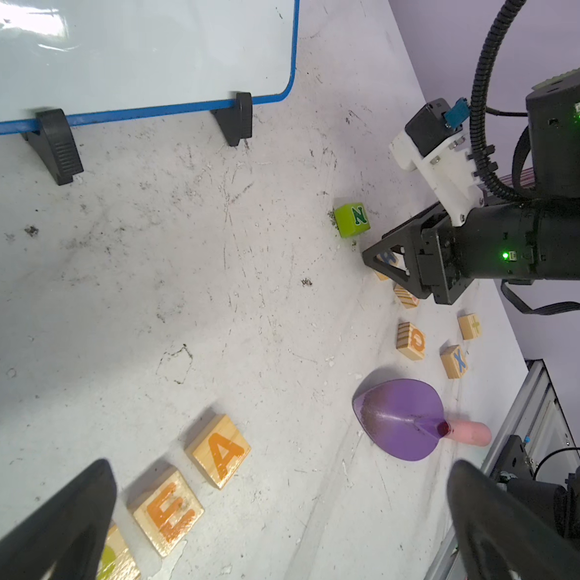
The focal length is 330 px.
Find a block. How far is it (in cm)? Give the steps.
Location: (219, 448)
Edge pixels: (202, 431), (238, 467)
Apparent size = √((238 - 202)² + (467 - 431)²) = 51 px
True size ≈ 3.2 cm
Depth = focal length · true size / apparent size = 330 · 3.2 / 51 = 20.7 cm
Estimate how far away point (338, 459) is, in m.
0.280
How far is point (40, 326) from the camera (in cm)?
17.9
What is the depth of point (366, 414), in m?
0.305
